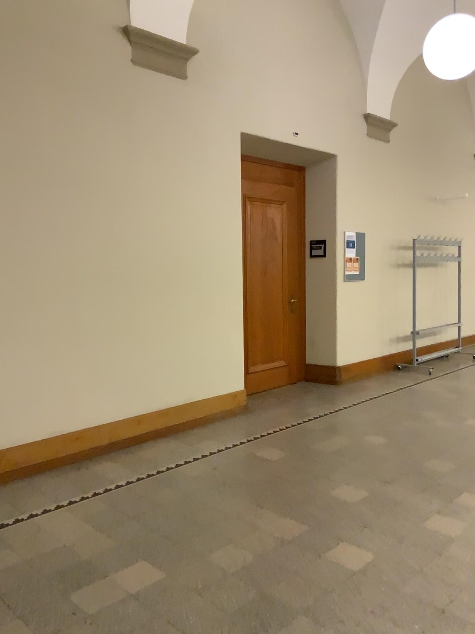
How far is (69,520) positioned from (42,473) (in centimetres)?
80

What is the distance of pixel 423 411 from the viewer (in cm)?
491

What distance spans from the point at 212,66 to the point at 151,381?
2868 mm

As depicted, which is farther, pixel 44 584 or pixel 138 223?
pixel 138 223

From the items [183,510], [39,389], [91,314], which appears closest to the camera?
[183,510]

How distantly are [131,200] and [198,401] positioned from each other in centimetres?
187

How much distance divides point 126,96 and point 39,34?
75 cm

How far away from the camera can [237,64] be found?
4941mm

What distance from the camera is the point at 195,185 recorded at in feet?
15.4

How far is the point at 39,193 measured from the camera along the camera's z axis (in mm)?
3639

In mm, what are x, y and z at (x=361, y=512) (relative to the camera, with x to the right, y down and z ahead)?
(693, 1125, 2918)

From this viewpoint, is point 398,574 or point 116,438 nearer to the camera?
point 398,574

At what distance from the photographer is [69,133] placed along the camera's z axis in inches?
149

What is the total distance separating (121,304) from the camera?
4168 millimetres

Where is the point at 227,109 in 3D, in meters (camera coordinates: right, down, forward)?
(-0.08, -1.86, 4.86)

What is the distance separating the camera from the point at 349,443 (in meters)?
4.08

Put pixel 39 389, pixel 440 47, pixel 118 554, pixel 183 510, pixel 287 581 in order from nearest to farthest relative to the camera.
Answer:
pixel 287 581 → pixel 118 554 → pixel 183 510 → pixel 39 389 → pixel 440 47

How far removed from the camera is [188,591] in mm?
2238

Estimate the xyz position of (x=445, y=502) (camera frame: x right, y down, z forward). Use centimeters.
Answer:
(120, 110, 301)

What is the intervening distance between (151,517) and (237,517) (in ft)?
1.58

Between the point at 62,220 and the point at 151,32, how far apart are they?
176 cm

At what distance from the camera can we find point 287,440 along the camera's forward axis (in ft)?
13.7

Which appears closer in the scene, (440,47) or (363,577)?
(363,577)
